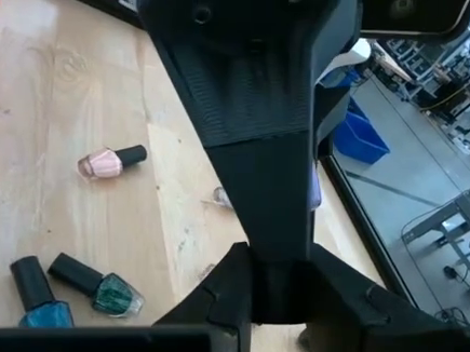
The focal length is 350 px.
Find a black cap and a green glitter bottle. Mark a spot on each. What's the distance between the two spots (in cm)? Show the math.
Black cap: pixel (27, 271), depth ≈ 20.2 cm
Green glitter bottle: pixel (116, 298), depth ≈ 22.1 cm
Gap in the image plane ≈ 5.0 cm
Depth gap = 22.1 - 20.2 = 1.9 cm
Straight-line distance = √(gap in the image plane² + depth gap²) = √(5.0² + 1.9²) = 5.3 cm
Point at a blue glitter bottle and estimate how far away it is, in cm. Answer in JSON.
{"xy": [49, 314], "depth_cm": 19.3}
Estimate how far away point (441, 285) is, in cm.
249.0
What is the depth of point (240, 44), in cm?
8.5
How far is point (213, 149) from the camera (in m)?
0.089
